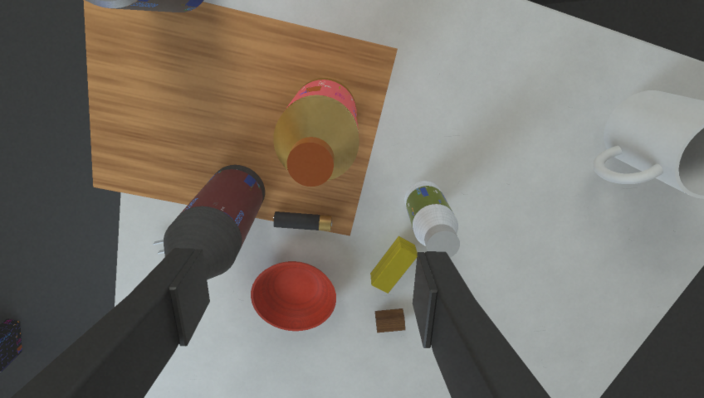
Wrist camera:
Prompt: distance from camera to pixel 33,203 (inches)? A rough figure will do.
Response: 48 inches.

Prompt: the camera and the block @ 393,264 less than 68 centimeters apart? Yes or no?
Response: Yes.

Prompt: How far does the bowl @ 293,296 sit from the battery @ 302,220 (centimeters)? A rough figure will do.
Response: 12 centimeters.

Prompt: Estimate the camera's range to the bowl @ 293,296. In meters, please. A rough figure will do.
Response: 0.50 meters.

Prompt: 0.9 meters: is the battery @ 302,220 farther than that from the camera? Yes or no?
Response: No.

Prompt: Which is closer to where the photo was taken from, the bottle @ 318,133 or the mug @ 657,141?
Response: The bottle.

